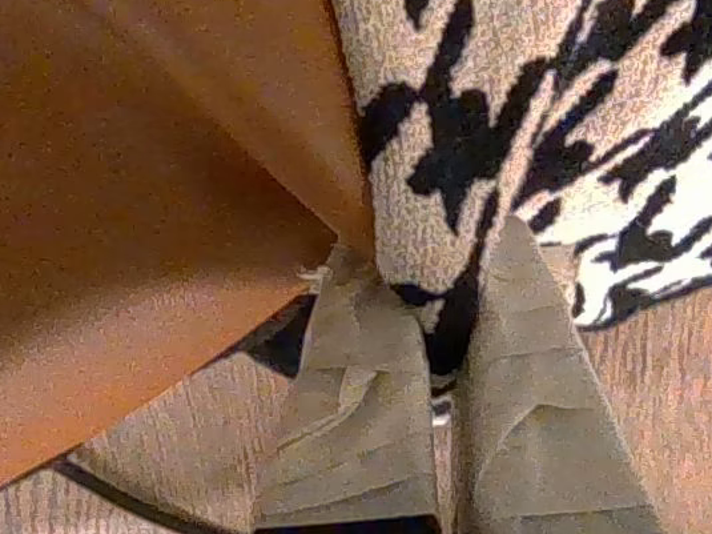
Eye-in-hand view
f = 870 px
Measured from the camera, the closer of the spot at pixel (220, 433) and the spot at pixel (696, 422) is the spot at pixel (220, 433).
In camera coordinates, the spot at pixel (65, 490) has a depth of forty-six centimetres.
The spot at pixel (68, 496) sits forty-six centimetres from the camera.
